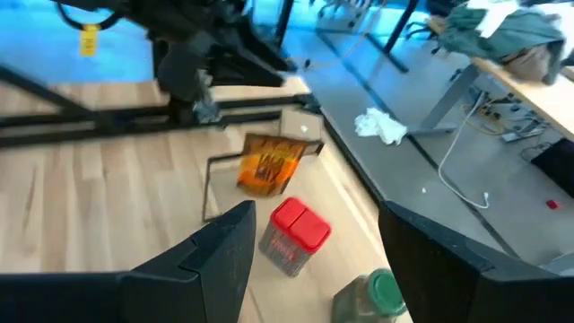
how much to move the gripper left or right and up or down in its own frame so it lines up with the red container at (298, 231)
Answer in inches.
The in-plane displacement from the gripper axis to the red container at (298, 231) amounts to 0.2in left and 5.0in down.

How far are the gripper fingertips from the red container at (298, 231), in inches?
About 8.6in from the red container at (298, 231).

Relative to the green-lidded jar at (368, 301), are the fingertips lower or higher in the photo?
In the photo, the fingertips appear higher than the green-lidded jar at (368, 301).

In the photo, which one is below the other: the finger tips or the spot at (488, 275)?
The spot at (488, 275) appears below the finger tips in the photo.

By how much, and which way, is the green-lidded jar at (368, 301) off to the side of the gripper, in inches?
From here, 2.4in right.

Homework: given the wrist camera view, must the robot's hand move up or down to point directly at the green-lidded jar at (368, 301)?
Shift down, then it points at the green-lidded jar at (368, 301).

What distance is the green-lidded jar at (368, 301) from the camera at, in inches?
Roughly 10.9in.

